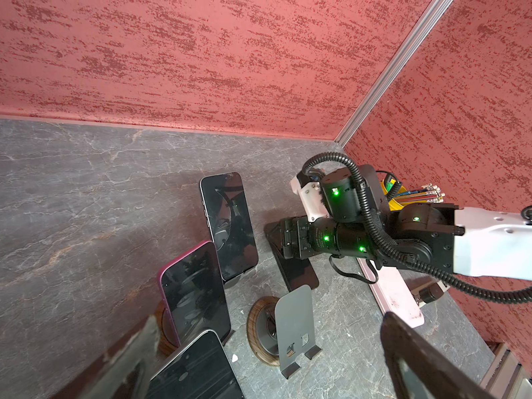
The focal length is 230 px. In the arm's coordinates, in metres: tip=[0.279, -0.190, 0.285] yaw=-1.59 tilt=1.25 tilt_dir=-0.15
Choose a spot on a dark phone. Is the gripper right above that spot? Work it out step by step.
Dark phone: pixel (197, 376)
Where the gripper would land: (202, 378)
Offset right in the picture ≈ -0.004 m
Offset up in the picture ≈ 0.001 m
Picture right, in the arm's axes = (cos(yaw), sin(yaw)) = (cos(-1.59), sin(-1.59)) = (-0.019, -1.000)
Picture up, in the arm's axes = (-sin(yaw), cos(yaw)) = (1.000, -0.019)
Move = offset right * picture right + offset up * picture up = -0.004 * (-0.019, -1.000) + 0.001 * (1.000, -0.019) = (0.001, 0.004) m
New position = tip + move = (0.279, -0.190) + (0.001, 0.004) = (0.280, -0.186) m
Distance to move = sqrt(0.001^2 + 0.004^2) = 0.004 m
Lined up (within 0.02 m)? 0.004 < 0.02, so yes
